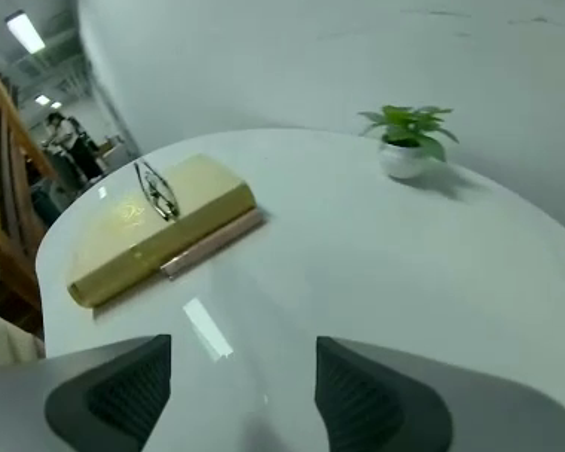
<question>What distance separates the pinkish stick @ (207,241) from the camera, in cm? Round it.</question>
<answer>22 cm</answer>
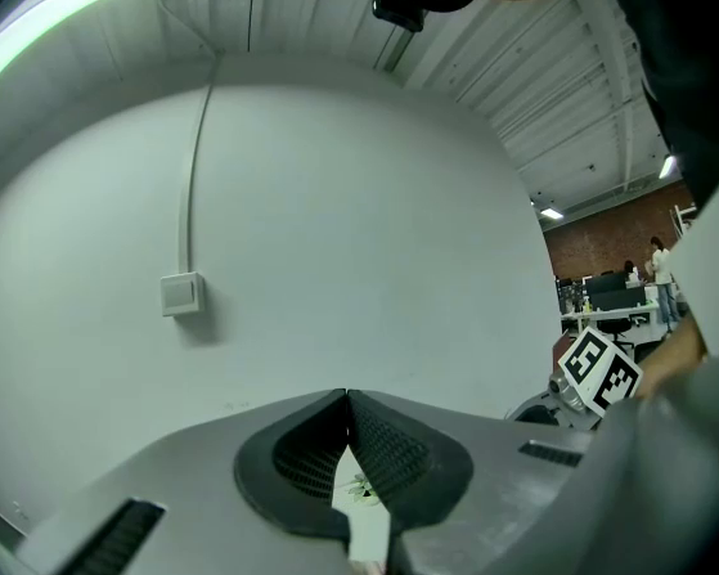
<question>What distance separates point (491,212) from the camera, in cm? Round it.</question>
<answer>86 cm</answer>
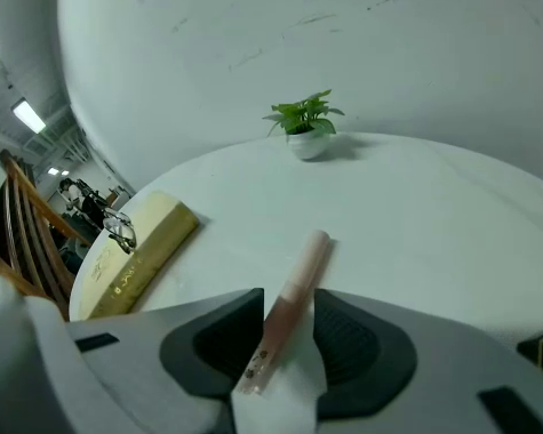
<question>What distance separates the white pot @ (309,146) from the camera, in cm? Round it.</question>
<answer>21 cm</answer>
